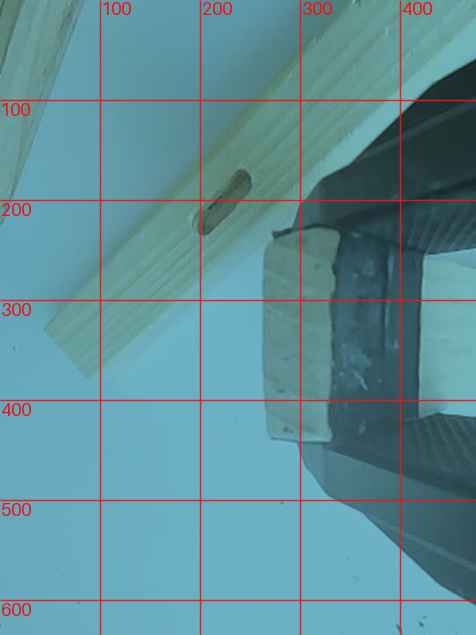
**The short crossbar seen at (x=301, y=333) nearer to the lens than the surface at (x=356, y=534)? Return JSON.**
{"estimate": true}

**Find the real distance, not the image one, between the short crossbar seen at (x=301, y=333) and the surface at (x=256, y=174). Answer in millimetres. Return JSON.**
{"estimate_mm": 103}

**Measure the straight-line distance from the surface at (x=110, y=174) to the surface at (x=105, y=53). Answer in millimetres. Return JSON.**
{"estimate_mm": 51}

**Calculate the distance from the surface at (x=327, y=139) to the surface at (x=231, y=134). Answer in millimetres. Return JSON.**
{"estimate_mm": 35}

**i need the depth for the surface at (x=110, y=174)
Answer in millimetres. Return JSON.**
{"estimate_mm": 224}

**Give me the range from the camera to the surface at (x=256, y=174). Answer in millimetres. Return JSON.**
{"estimate_mm": 165}

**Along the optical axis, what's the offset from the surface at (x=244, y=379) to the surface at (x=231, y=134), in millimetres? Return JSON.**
{"estimate_mm": -31}

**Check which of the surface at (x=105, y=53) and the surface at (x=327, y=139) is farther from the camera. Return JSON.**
{"estimate": "surface at (x=105, y=53)"}

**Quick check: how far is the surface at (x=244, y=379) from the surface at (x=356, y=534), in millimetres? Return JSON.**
{"estimate_mm": 77}

